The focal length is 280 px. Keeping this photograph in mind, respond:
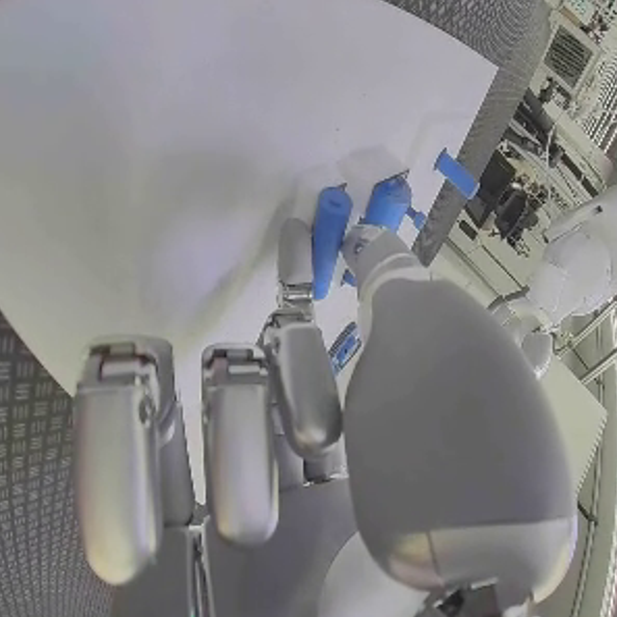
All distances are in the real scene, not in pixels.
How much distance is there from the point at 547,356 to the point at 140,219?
413 millimetres

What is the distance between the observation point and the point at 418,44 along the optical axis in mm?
119

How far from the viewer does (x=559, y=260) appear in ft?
0.841

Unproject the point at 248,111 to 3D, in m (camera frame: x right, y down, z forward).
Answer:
(-0.020, -0.050, 0.082)

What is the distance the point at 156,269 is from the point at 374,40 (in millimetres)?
113

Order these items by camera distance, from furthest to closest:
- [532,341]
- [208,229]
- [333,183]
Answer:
[532,341] > [333,183] > [208,229]

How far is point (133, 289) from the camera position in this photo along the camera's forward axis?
8.7 cm

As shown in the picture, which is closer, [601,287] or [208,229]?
[208,229]

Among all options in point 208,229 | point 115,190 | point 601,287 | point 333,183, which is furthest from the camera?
point 601,287

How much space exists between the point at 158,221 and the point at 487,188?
196.7 centimetres

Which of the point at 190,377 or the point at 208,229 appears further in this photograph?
the point at 190,377

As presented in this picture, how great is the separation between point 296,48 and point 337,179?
65 millimetres

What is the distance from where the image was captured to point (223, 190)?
0.094 m

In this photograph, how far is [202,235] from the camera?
98 mm

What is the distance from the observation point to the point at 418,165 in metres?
0.213

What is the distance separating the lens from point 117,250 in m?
0.075

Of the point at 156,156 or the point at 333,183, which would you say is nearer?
the point at 156,156

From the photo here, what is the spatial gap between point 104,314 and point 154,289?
0.063ft

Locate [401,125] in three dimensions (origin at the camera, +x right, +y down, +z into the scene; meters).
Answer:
(0.056, -0.092, 0.155)

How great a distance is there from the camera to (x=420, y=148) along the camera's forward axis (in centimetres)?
19.6

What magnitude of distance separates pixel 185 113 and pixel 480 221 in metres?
2.063

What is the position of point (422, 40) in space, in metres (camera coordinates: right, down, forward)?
(0.058, -0.118, 0.119)

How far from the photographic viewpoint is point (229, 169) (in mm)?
91
